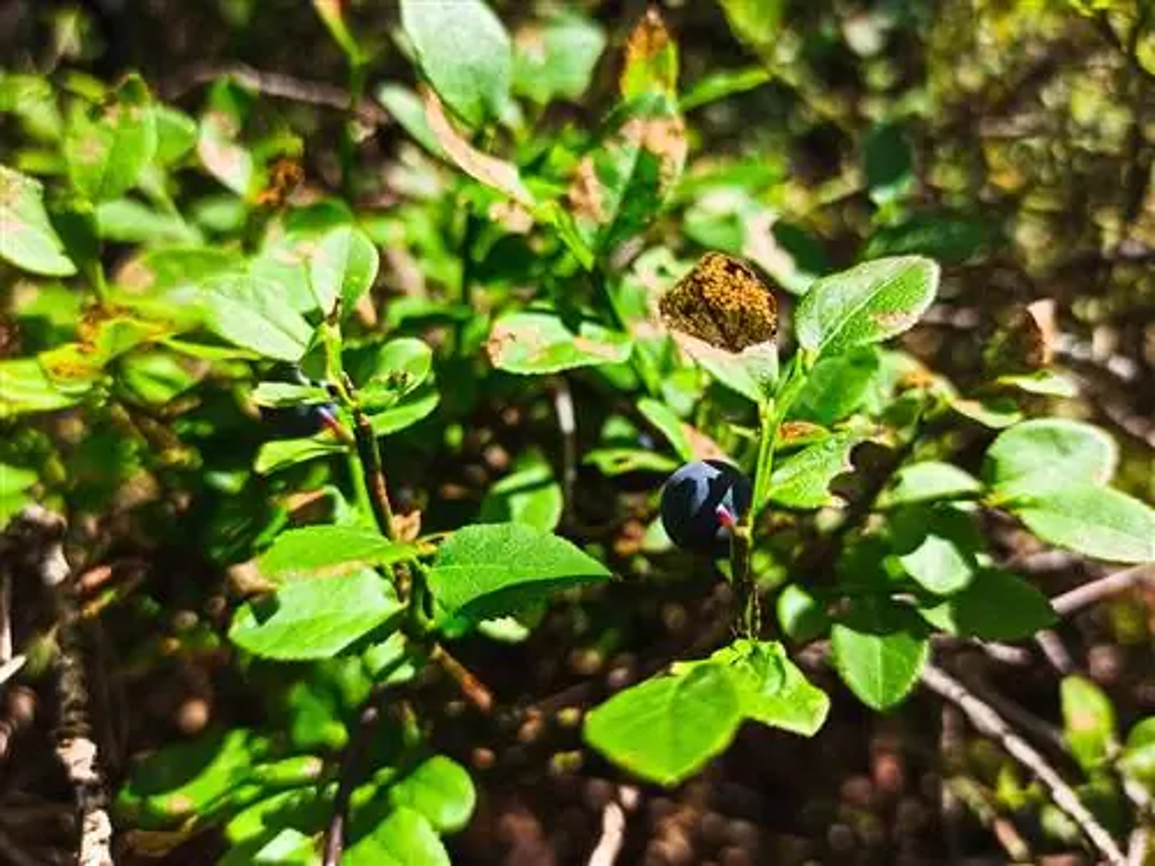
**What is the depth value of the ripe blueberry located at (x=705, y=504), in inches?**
7.8 inches

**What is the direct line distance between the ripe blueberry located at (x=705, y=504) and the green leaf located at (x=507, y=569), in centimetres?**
2.5 centimetres

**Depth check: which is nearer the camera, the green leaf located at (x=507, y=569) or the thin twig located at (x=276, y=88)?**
the green leaf

